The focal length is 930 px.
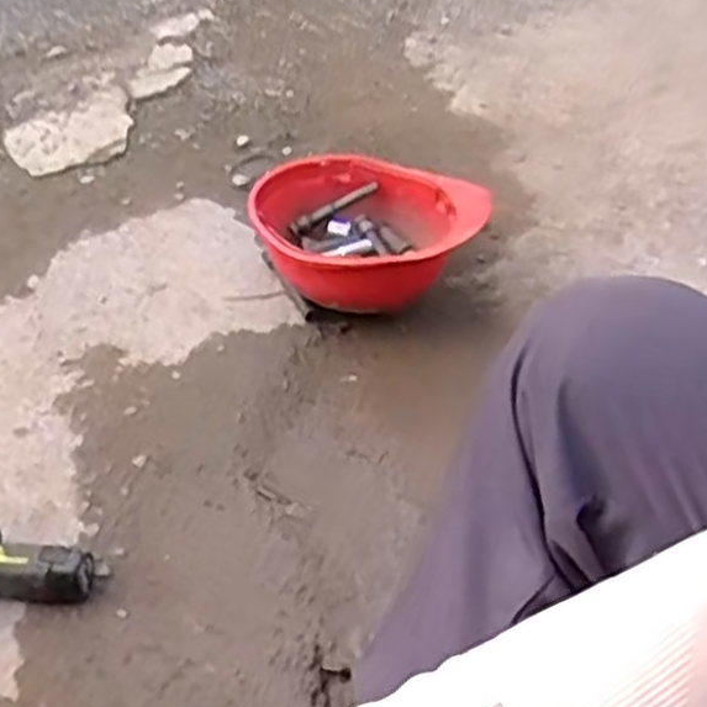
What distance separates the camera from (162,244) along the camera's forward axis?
1215mm

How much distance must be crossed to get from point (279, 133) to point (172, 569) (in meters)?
0.71

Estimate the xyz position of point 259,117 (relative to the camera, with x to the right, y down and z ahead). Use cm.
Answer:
(-14.2, -35.6, 139.3)

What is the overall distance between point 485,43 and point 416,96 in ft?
0.65

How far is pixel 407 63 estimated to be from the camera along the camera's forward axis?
1.48 meters

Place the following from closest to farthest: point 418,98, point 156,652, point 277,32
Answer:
1. point 156,652
2. point 418,98
3. point 277,32

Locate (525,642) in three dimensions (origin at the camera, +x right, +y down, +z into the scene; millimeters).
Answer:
(67, 113, 367)

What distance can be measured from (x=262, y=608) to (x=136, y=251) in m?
0.54

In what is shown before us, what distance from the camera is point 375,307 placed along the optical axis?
1082 millimetres

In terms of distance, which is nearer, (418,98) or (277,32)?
(418,98)

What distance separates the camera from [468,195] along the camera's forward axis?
1.05 m

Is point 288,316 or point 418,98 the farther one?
point 418,98

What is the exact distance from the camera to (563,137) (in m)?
1.30

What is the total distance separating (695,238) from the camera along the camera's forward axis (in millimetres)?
1176

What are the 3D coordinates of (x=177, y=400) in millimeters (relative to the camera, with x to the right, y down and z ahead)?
(-198, 52, 1040)

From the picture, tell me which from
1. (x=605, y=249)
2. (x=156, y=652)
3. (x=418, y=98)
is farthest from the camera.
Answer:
(x=418, y=98)

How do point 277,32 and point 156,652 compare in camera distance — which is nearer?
point 156,652

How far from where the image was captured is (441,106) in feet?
4.54

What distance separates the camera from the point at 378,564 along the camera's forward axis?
90.9cm

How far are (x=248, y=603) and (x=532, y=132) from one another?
784mm

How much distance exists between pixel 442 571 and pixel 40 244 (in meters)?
0.85

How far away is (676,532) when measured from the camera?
41.8 cm

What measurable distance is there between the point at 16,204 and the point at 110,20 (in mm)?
450
